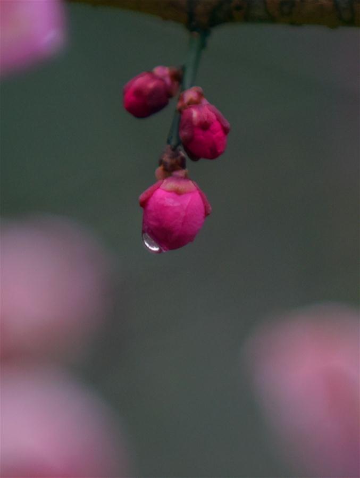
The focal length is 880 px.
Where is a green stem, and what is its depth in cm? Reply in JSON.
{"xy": [187, 80], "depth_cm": 11.1}
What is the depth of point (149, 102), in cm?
11.6
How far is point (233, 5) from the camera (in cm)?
11.1
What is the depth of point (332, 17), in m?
0.109
